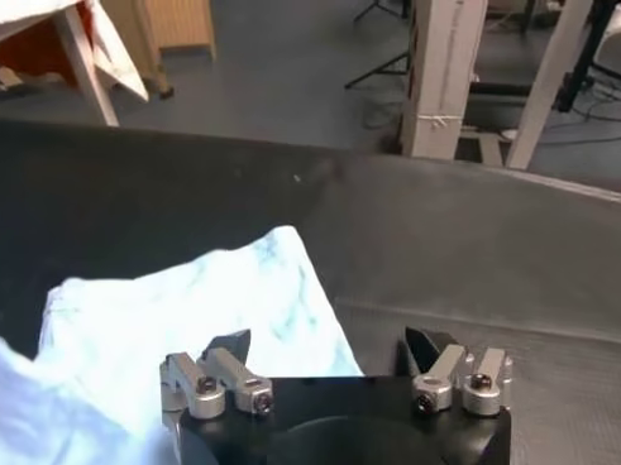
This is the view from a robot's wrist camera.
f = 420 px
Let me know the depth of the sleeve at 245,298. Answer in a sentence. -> Seen from the camera, the sleeve at 245,298 lies at a depth of 0.24 m.
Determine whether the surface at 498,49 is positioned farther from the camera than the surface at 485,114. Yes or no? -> Yes
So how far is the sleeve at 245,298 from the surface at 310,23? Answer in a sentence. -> The distance of the sleeve at 245,298 from the surface at 310,23 is about 2.96 m.
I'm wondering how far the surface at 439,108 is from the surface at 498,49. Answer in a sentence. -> In the real scene, the surface at 498,49 and the surface at 439,108 are separated by 1.79 m, point to point.
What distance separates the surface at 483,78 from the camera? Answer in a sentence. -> The distance from the camera to the surface at 483,78 is 2.18 m.
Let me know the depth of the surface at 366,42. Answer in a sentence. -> The distance between the lens and the surface at 366,42 is 2.57 m.
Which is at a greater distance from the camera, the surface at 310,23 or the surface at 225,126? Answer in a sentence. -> Depth comparison of the surface at 310,23 and the surface at 225,126: the farther is the surface at 310,23.
